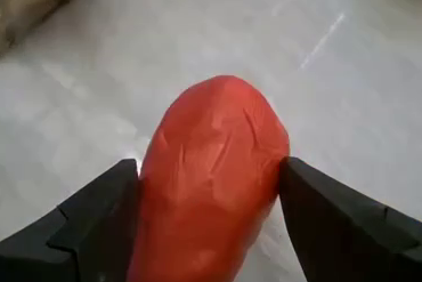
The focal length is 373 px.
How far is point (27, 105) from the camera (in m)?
0.16
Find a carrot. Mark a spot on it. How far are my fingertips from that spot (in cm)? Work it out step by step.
Where the fingertips would meet: at (210, 177), depth ≈ 10.9 cm
Carrot: at (210, 181), depth ≈ 9.8 cm
Ahead = object depth − fingertip depth = 9.8 − 10.9 = -1.1 cm
Right of the fingertips ≈ -0.1 cm
Down from the fingertips ≈ -0.1 cm
Straight-line distance = √(ahead² + right² + down²) = √((-1.1)² + (-0.1)² + (-0.1)²) = 1.1 cm
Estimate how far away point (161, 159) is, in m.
0.10
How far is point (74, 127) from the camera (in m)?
0.15
